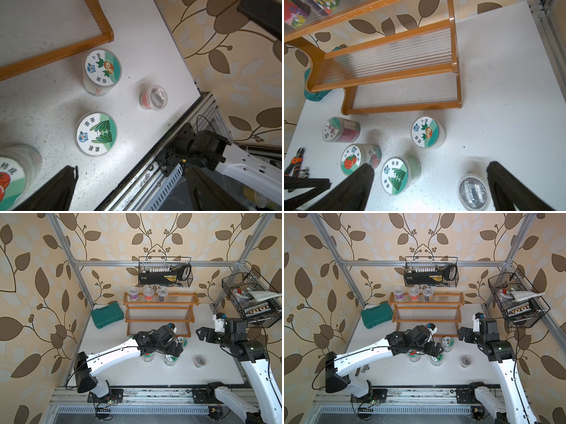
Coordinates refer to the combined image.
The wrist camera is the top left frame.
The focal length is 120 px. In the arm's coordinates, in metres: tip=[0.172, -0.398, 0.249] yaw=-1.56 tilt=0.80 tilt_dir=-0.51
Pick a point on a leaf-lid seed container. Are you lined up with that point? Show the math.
Leaf-lid seed container: pixel (96, 134)
Spot straight below the gripper: (96, 148)
Offset right in the image ≈ -0.002 m
Offset up in the image ≈ 0.025 m
Image right, in the arm's axes = (cos(yaw), sin(yaw)) = (cos(-1.56), sin(-1.56)) = (0.011, -1.000)
Image up, in the arm's axes = (-sin(yaw), cos(yaw)) = (1.000, 0.011)
Move = offset right × image right + offset up × image up = -0.002 × (0.011, -1.000) + 0.025 × (1.000, 0.011) = (0.025, 0.002) m
Target = tip + move = (0.172, -0.398) + (0.025, 0.002) = (0.197, -0.396) m
Distance to move = √(0.025² + 0.002²) = 0.025 m
Lined up (within 0.02 m)? 0.025 ≥ 0.02, so no
